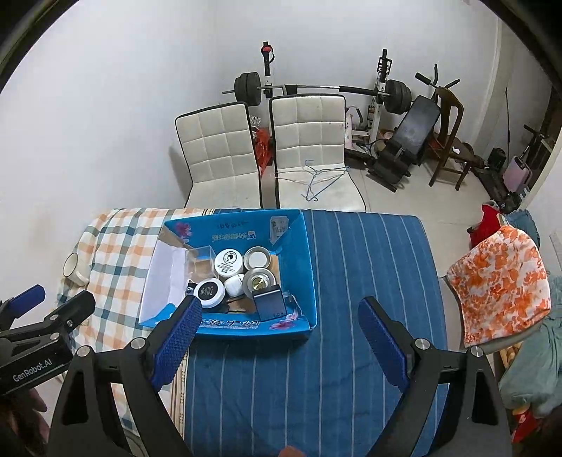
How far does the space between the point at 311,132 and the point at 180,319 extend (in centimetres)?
115.0

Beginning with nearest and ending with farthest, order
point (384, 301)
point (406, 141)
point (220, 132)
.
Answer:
point (384, 301) < point (220, 132) < point (406, 141)

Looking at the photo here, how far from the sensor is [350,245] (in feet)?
1.74

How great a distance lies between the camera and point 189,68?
109.0 centimetres

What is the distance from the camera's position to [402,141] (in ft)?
4.72

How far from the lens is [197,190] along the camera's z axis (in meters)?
1.17

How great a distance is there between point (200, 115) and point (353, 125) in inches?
64.53

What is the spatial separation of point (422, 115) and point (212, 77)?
1.84 m

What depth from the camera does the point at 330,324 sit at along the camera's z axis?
1.402 feet

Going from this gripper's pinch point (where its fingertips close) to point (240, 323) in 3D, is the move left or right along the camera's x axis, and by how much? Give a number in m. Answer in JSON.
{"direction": "left", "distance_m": 0.076}

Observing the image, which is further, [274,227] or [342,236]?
[342,236]

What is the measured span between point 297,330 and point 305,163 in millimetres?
1036

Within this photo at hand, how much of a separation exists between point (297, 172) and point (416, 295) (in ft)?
2.99

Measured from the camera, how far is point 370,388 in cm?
33.6

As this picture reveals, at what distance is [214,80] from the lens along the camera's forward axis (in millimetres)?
1494

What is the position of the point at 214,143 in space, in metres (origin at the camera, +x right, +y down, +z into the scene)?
(-0.345, -0.512, 1.049)

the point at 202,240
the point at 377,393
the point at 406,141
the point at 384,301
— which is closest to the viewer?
the point at 377,393

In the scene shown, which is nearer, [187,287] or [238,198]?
[187,287]

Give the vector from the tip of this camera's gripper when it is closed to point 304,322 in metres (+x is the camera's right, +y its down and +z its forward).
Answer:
(0.042, 0.104, 0.214)

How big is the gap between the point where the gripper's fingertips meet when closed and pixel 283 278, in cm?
35.6

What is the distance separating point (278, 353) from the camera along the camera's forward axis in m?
0.40

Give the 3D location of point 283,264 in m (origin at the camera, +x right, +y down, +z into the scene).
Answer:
(0.012, 0.058, 0.498)

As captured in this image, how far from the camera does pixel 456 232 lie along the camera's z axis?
4.450 ft

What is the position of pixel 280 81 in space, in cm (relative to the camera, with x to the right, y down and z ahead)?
(1.8, -147.2, 164.1)

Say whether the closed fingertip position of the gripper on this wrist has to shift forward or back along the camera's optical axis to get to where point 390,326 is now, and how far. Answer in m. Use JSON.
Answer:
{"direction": "back", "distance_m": 0.047}

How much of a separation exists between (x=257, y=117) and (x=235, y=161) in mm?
928

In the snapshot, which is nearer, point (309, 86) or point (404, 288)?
point (404, 288)
